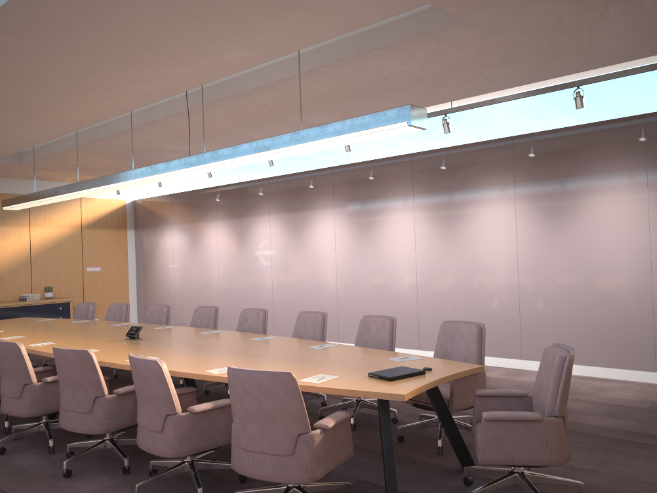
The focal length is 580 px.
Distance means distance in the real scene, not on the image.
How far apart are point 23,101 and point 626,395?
662 cm

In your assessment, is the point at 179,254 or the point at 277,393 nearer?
the point at 277,393

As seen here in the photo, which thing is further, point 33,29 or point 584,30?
point 584,30

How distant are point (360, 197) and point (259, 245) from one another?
2.53m

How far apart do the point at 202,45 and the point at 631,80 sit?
5344 mm

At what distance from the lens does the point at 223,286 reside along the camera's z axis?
11.6m

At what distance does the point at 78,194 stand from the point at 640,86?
6.78 m

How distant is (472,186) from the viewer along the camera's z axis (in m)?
7.98

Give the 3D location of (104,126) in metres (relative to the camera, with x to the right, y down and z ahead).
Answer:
(-2.70, -1.45, 7.03)

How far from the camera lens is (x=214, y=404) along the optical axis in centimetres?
382

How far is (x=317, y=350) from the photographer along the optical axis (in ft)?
16.6

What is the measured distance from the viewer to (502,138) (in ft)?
25.2

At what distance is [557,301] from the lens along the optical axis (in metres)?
7.23

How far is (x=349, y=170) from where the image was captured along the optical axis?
941 cm

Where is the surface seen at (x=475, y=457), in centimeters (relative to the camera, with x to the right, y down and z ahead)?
(112, 160, 441)

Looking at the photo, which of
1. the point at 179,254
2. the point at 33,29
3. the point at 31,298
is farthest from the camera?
the point at 179,254

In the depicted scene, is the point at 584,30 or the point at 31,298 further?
the point at 31,298

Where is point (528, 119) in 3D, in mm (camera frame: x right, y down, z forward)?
(2681, -1698, 7775)

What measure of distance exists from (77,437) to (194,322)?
2602mm

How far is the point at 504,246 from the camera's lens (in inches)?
302

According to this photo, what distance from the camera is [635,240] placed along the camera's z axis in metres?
6.64

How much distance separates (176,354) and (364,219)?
475 cm

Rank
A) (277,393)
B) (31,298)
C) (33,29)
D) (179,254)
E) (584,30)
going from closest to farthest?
(277,393)
(33,29)
(584,30)
(31,298)
(179,254)
